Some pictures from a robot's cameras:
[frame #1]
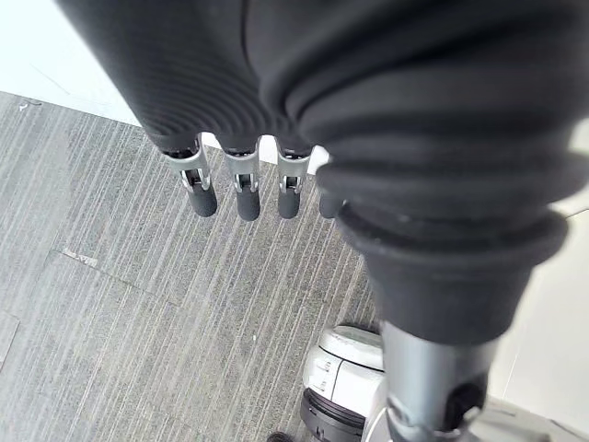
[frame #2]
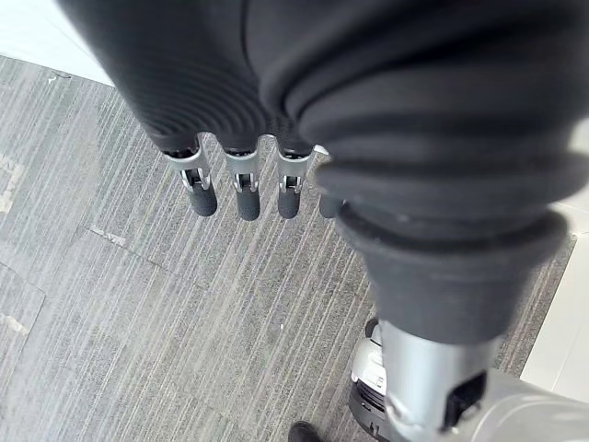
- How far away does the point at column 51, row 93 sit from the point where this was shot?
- around 71.7 cm
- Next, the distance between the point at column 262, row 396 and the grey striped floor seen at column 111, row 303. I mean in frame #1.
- around 39.2 cm
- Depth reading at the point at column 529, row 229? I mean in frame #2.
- around 7.1 cm
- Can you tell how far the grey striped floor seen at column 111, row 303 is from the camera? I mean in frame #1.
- around 62.1 cm
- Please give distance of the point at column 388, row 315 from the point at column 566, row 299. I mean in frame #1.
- around 47.2 cm
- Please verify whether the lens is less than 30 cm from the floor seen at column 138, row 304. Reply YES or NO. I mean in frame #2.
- NO
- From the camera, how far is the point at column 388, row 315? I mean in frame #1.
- around 8.6 cm
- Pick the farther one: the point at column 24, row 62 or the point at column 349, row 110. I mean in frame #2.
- the point at column 24, row 62
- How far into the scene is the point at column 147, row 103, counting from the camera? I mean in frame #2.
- around 8.2 cm
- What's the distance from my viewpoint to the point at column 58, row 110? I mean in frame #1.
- around 70.8 cm
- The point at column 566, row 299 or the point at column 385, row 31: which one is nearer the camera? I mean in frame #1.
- the point at column 385, row 31
